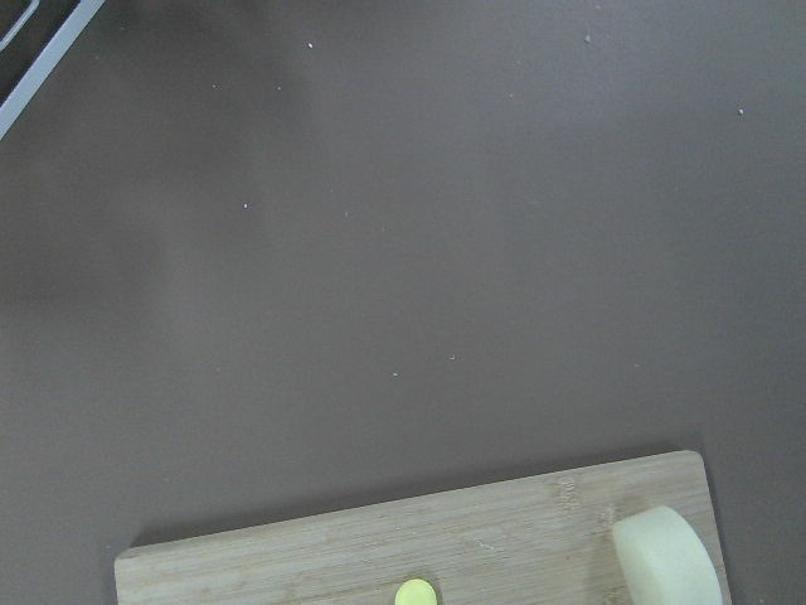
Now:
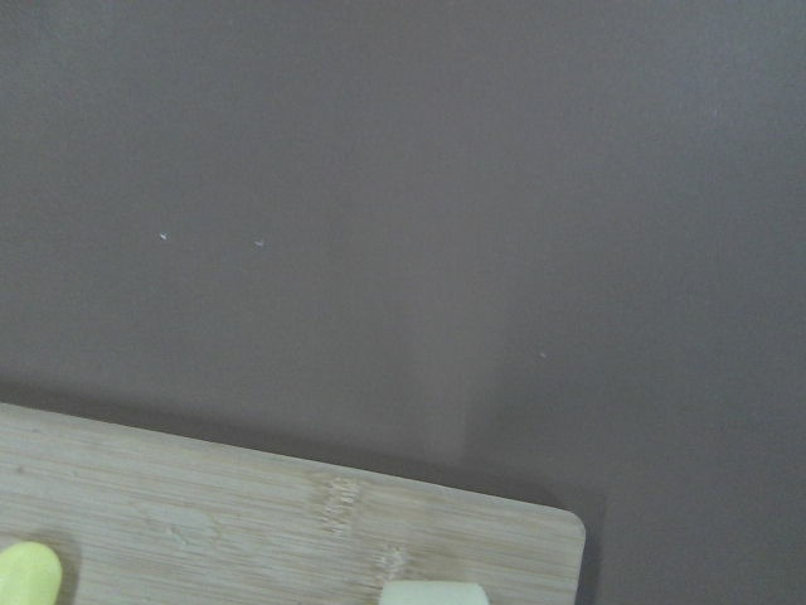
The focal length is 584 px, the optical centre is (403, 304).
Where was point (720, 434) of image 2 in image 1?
[747, 375]
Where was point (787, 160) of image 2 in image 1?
[725, 207]
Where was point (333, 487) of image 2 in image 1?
[560, 484]
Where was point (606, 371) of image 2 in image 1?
[674, 363]
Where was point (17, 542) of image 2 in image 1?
[401, 585]
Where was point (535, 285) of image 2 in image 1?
[617, 327]
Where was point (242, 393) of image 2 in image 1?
[478, 452]
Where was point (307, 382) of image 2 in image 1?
[513, 431]
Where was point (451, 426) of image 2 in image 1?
[602, 426]
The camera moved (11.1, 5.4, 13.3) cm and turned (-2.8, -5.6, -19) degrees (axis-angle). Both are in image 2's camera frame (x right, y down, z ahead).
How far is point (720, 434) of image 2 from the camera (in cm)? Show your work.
Match in image 1: (747, 375)
Lens distortion: small
Corrected for the turn = (747, 375) rotated by (2.8, 5.6, 19) degrees = (783, 473)
Disparity in x = 783 - 720 = 63 px
Pixels from centre = 783 - 403 = 380 px
Depth = (focal length * move right - pixels from centre * move ahead) / disparity = (584 * 11.1 - 380 * 13.3) / 63 = (6482.4 - 5054) / 63 = 1428.4 / 63 = 22.7 cm
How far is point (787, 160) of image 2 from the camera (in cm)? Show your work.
Match in image 1: (725, 207)
Lens distortion: small
Corrected for the turn = (725, 207) rotated by (2.8, 5.6, 19) degrees = (825, 299)
Disparity in y = 299 - 160 = 139 px
Pixels from centre = 299 - 304 = -5 px
Depth = (focal length * move down - pixels from centre * move ahead) / disparity = (584 * 5.4 - (-5) * 13.3) / 139 = (3153.6 - (-66.5)) / 139 = 3220.1 / 139 = 23.2 cm
